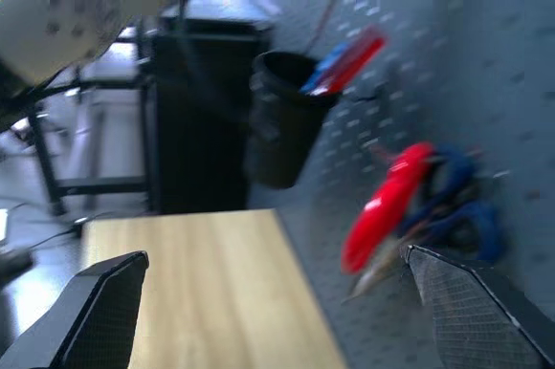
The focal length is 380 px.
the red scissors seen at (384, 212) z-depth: 8 inches.
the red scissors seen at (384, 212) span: 3 inches.
